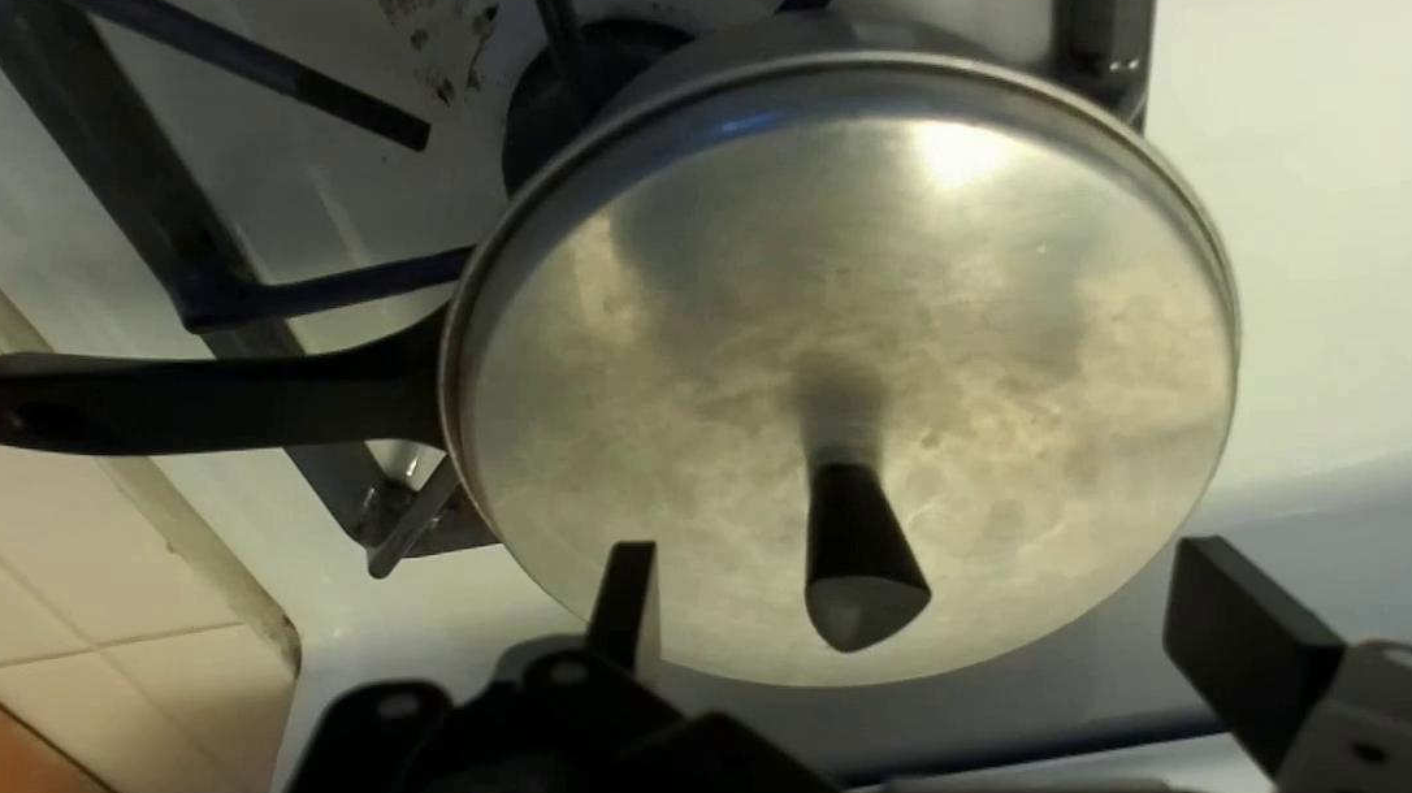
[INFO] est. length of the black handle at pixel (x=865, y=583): 0.03 metres
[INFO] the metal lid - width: 0.15 metres
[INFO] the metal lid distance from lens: 0.16 metres
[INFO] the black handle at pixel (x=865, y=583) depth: 0.17 metres
